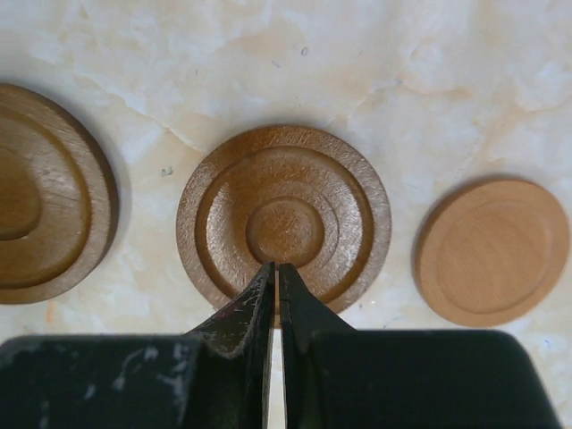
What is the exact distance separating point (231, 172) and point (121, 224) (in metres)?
0.066

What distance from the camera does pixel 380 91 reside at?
17.2 centimetres

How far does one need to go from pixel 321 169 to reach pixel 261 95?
0.151ft

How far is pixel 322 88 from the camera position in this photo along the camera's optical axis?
170 millimetres

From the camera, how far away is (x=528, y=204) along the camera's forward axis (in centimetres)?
18.9

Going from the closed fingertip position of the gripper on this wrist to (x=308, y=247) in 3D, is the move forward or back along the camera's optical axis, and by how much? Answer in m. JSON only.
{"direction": "forward", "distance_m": 0.034}

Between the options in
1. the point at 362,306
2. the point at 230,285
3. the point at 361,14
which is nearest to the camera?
the point at 361,14

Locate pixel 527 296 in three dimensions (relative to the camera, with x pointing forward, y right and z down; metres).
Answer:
(0.205, 0.143, 0.047)

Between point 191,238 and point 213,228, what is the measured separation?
0.039 ft

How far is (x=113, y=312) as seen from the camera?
195mm

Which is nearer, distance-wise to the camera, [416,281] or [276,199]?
[276,199]

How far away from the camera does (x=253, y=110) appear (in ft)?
0.558

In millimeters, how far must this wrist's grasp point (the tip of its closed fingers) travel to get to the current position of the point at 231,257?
40

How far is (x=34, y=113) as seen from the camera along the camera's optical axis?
0.153 meters

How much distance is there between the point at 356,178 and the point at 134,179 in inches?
4.36

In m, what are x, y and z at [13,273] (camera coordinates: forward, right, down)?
(0.175, -0.138, 0.029)

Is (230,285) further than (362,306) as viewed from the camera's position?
No

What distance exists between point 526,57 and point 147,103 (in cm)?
18.8

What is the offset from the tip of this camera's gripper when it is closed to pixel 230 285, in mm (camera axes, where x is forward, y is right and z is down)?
(36, -26, 16)

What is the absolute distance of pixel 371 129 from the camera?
177 millimetres

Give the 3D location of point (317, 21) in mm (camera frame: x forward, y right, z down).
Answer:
(161, 15, -91)

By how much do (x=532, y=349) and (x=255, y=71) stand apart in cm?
24.0

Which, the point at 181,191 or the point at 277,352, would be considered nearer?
the point at 181,191

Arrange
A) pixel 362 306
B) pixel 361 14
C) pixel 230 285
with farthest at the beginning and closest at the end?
pixel 362 306
pixel 230 285
pixel 361 14

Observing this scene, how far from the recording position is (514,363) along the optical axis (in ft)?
0.106

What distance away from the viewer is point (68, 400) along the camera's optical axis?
0.030 meters

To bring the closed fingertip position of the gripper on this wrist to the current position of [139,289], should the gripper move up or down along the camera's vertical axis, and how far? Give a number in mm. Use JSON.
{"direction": "down", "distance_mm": 19}
